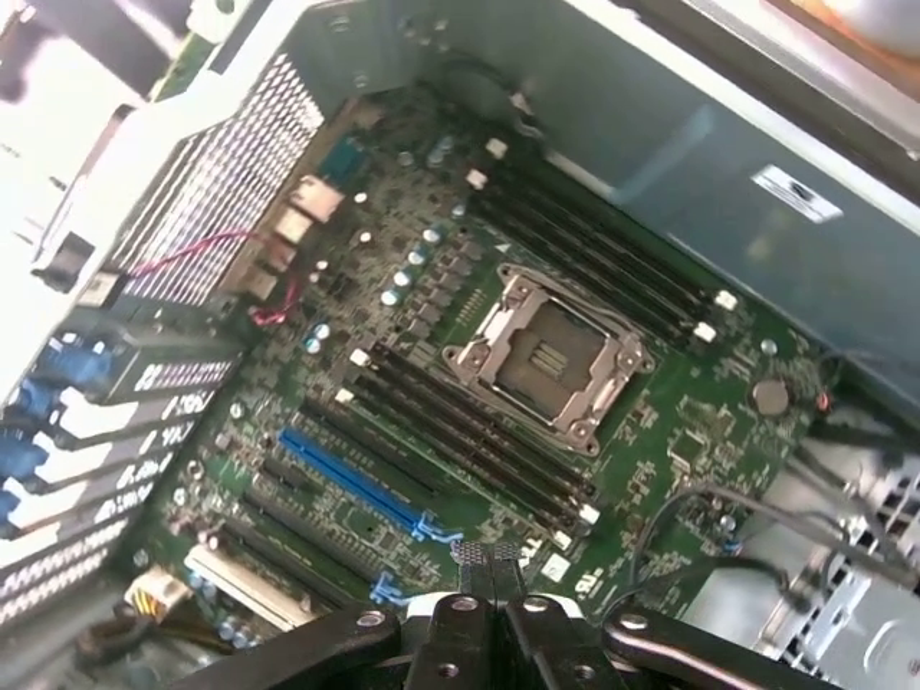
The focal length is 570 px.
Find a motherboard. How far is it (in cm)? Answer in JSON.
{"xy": [496, 362], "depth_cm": 30.9}
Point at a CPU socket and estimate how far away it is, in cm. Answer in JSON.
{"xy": [551, 360], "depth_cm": 31.6}
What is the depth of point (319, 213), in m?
0.29
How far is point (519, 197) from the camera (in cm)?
31.7
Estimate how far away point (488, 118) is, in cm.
31.2
